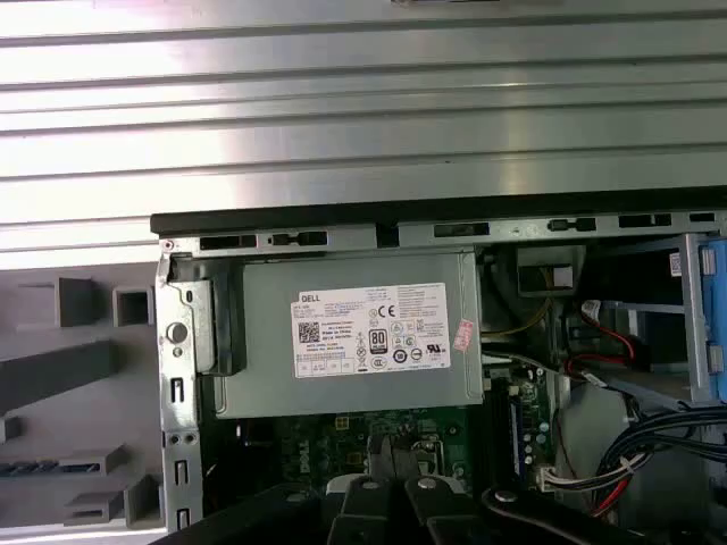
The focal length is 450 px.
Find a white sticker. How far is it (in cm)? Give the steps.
Position in the image: (382, 328)
Edges: (292, 335), (448, 324)
Apparent span = √((448 − 292)² + (335 − 324)²) = 156 px
Physical span ≈ 7.8 cm
Depth = focal length × physical span / apparent span = 450 × 7.8 / 156 = 22.5 cm
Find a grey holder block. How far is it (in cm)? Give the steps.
Position in the image: (94, 508)
Edges: (92, 493), (93, 523)
Apparent span = √((93 − 92)² + (523 − 493)²) = 30 px
Physical span ≈ 2.3 cm
Depth = focal length × physical span / apparent span = 450 × 2.3 / 30 = 34.5 cm
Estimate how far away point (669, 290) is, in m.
0.244
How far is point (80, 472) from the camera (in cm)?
34.5
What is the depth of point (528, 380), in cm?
36.4
